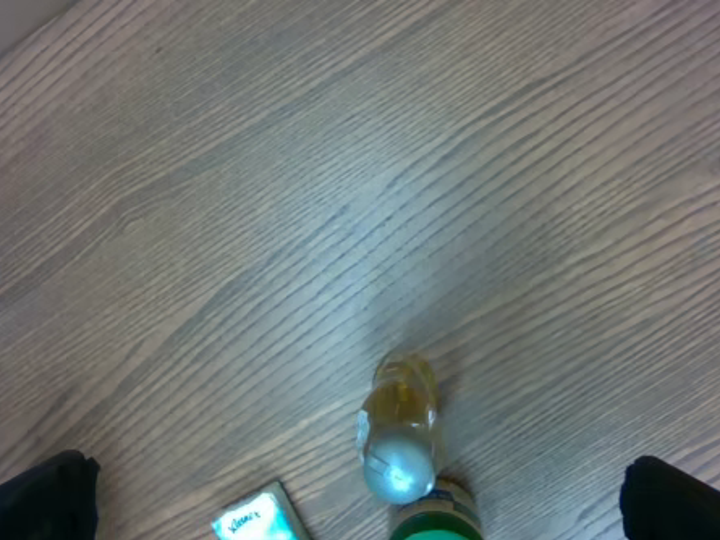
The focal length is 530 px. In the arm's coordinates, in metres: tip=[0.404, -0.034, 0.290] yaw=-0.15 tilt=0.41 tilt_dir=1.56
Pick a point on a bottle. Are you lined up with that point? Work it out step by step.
Bottle: at (397, 438)
Where the gripper would land: (397, 328)
Gap right in the image ≈ 0.003 m
Gap up in the image ≈ -0.034 m
Image right, in the arm's axes = (cos(yaw), sin(yaw)) = (cos(-0.15), sin(-0.15)) = (0.989, -0.149)
Image up, in the arm's axes = (-sin(yaw), cos(yaw)) = (0.149, 0.989)
Move = gap right × image right + gap up × image up = 0.003 × (0.989, -0.149) + (-0.034) × (0.149, 0.989) = (-0.002, -0.034) m
Goal = tip + move = (0.404, -0.034) + (-0.002, -0.034) = (0.402, -0.068) m
Length of the move = √((-0.002)² + (-0.034)²) = 0.034 m
Lined up (within 0.02 m)? 0.034 ≥ 0.02, so no
